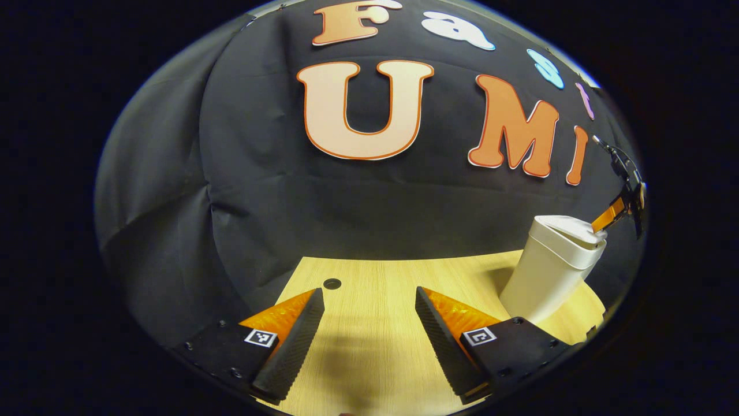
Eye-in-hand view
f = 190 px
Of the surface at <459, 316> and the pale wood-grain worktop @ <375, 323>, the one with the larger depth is the pale wood-grain worktop @ <375, 323>.
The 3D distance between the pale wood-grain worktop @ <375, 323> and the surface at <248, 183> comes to 21.6 inches.
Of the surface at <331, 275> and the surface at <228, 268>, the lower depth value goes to the surface at <228, 268>.
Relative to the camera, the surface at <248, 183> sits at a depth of 17.1 inches.
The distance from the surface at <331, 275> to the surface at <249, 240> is 11.8 inches.
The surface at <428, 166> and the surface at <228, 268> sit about 26.1 inches from each other.
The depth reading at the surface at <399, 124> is 16.0 inches.
